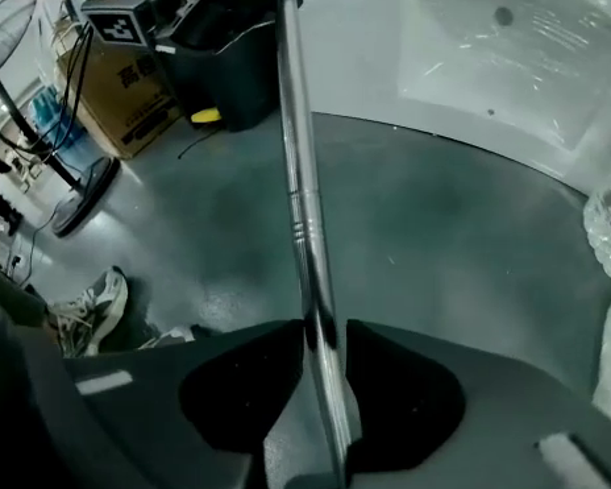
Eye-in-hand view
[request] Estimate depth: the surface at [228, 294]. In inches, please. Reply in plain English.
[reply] In camera coordinates, the surface at [228, 294] has a depth of 12.1 in.
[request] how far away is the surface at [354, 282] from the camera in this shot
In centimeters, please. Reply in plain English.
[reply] The surface at [354, 282] is at a depth of 27.5 cm.
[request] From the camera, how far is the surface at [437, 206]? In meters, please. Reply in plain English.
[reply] The depth of the surface at [437, 206] is 0.299 m.
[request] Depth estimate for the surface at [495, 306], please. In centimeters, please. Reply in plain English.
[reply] The surface at [495, 306] has a depth from the camera of 20.7 cm.
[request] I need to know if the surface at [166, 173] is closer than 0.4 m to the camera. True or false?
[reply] False.
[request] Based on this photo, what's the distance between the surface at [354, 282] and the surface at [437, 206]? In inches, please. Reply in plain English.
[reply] Measured in 3D, the distance from the surface at [354, 282] to the surface at [437, 206] is 7.9 in.
